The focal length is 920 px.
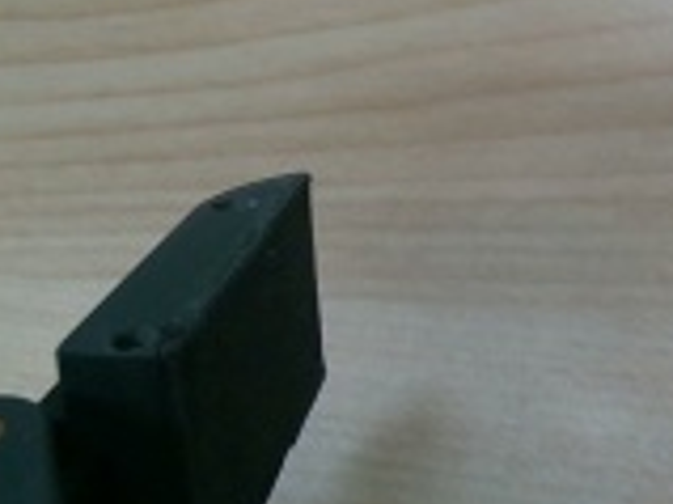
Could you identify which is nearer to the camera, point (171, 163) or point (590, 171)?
point (590, 171)

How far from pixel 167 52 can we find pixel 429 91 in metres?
0.047

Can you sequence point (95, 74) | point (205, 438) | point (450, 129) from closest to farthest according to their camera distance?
1. point (205, 438)
2. point (450, 129)
3. point (95, 74)

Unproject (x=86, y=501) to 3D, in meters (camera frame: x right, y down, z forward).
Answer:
(-0.017, 0.018, 0.074)

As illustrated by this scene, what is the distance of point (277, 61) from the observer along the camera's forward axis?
15.4 cm

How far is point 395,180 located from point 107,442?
0.072m

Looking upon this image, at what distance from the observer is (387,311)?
4.94 inches

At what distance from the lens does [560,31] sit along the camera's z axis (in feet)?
0.462

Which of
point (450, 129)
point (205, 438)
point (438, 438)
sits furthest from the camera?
point (450, 129)

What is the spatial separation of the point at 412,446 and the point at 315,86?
6.2 cm

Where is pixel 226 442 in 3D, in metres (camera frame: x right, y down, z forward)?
(-0.008, 0.015, 0.077)

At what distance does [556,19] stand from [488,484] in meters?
0.074

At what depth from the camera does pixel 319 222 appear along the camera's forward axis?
0.136 m

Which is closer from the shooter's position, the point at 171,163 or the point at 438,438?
the point at 438,438

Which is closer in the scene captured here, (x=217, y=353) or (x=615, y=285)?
(x=217, y=353)

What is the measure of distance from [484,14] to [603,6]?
1.9cm

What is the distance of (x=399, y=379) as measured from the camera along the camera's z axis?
4.72 inches

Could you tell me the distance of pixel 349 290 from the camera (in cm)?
12.9

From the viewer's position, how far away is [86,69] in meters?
0.165

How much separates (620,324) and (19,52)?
114 mm

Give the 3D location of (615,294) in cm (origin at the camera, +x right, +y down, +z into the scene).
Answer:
(3.6, 0.6, 11.6)

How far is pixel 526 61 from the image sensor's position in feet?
0.458

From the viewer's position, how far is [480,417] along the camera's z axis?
0.114 meters
